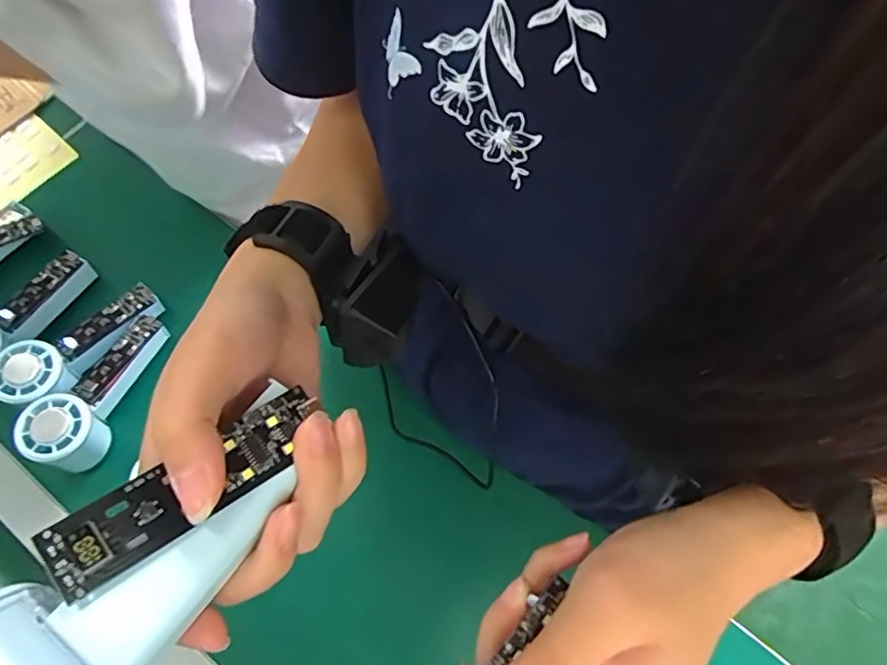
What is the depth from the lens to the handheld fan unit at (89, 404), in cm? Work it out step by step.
Edges: (17, 452), (170, 334)
Physical span across the line of sight ~ 17.3 cm
Span in pixels = sqrt((170 - 17)**2 + (452 - 334)**2) = 193 px
Focal length ~ 580 px
Depth = focal length * physical span / span in pixels = 580 * 17.3 / 193 = 52.0 cm
